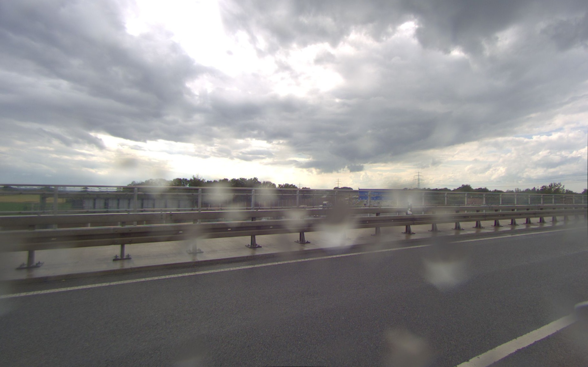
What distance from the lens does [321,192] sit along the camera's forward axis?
11.9 metres

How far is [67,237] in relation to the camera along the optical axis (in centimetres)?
505

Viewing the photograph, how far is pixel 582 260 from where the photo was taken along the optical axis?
643cm

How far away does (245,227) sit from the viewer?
6.73 m

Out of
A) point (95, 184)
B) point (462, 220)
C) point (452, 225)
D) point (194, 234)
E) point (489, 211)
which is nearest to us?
point (194, 234)

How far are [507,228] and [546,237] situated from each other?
1.75 m

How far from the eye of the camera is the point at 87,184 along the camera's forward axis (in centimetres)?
809

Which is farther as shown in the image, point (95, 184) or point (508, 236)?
point (508, 236)

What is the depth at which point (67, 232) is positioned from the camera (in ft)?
16.8

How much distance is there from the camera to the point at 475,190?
17211 mm

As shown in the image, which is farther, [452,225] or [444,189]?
[444,189]

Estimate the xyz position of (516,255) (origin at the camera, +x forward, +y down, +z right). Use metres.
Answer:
(6.80, 1.52, 4.97)

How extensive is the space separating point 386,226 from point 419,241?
2.39 metres

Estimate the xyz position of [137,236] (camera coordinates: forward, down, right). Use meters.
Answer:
(5.56, 0.89, -2.92)

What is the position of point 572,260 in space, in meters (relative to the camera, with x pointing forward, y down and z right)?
(6.48, 1.54, 5.93)

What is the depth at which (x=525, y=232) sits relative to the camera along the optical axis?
1049 cm

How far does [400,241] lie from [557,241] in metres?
4.84

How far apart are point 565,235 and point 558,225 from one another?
3.26 meters

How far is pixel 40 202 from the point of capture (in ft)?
133

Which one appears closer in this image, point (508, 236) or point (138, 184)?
point (138, 184)

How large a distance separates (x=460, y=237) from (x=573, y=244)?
2.77 meters

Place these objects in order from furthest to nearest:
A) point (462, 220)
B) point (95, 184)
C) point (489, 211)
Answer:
point (462, 220) > point (489, 211) > point (95, 184)

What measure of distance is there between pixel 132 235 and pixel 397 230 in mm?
7470
